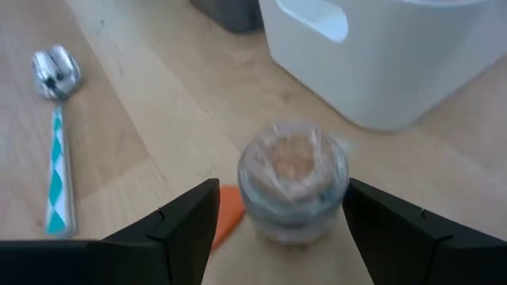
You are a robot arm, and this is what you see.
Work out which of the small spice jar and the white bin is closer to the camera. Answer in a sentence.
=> Measured from the camera, the closer of the small spice jar and the white bin is the small spice jar.
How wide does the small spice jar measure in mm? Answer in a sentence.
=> The width across the small spice jar works out to 38 millimetres.
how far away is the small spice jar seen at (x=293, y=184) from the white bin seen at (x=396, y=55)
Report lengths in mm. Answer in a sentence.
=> Taking depth into account, the white bin and the small spice jar are 71 millimetres apart.
